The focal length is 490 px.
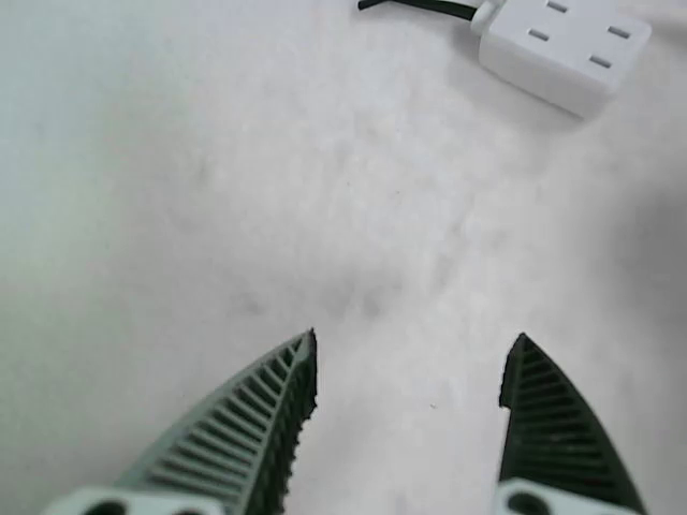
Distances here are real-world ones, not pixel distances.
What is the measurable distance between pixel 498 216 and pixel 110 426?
0.478 feet

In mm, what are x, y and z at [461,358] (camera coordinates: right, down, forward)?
(41, 34, 154)

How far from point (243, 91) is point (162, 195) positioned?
46 mm

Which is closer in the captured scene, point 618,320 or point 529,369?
point 529,369

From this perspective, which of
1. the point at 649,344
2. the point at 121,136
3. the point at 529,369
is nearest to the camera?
the point at 529,369

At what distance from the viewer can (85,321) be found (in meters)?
0.17

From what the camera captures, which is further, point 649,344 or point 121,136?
point 121,136

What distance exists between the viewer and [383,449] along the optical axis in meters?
0.15

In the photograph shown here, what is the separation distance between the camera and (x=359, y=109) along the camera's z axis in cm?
16.6

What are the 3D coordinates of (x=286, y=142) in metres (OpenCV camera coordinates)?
(-0.016, -0.038, 0.168)

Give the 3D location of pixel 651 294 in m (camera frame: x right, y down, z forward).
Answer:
(0.098, 0.013, 0.150)

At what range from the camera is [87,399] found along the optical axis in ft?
0.54

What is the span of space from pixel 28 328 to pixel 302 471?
10.6cm

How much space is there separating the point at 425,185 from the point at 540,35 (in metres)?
0.06

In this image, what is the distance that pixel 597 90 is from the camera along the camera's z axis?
0.488 feet

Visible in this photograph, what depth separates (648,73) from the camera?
15.5 cm

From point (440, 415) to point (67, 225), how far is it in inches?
5.60

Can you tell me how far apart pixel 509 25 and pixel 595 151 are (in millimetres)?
48

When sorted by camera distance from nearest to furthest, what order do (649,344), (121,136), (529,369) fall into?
(529,369), (649,344), (121,136)

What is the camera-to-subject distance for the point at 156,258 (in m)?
0.17

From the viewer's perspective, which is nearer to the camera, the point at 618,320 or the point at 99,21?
the point at 618,320

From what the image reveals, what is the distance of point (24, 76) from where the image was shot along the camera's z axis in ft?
0.59

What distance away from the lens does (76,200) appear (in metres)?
0.17
